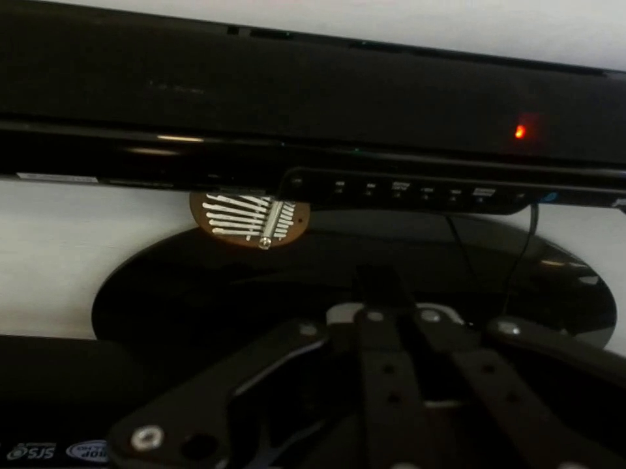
Which of the point at 315,126 and the point at 390,233 is the camera farther from?
The point at 390,233

Which of the point at 176,214 and the point at 26,127 is the camera farther from?
The point at 176,214

Which of the point at 441,234 and the point at 74,352 is the camera farther from?
The point at 441,234

Checking: how far is the point at 6,107 from my camera right now?
Roughly 16.6 cm

Between the point at 74,352 and the point at 176,214, what's the distance?
Roughly 10.0 cm

distance from the point at 441,234 to the point at 6,107?
Roughly 25.6 cm

Let me check the distance from the point at 390,233 to the point at 315,126.
Roughly 14.2 cm

